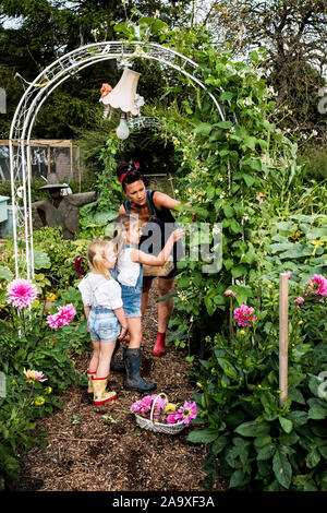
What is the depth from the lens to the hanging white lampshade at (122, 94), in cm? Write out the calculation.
Opposite edges: (125, 67), (125, 113)
True size across the line of sight ~ 32.1 cm
Size in pixels = 113 - 67 = 46 px
Focal length ~ 450 px
Distance = focal length * true size / size in pixels = 450 * 32.1 / 46 = 314.0 cm
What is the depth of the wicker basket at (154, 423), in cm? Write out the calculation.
Opposite edges: (155, 395), (180, 432)
True size across the line of sight ~ 22.5 cm
Size in pixels = sqrt((180 - 155)**2 + (432 - 395)**2) = 45 px
Distance = focal length * true size / size in pixels = 450 * 22.5 / 45 = 225.0 cm
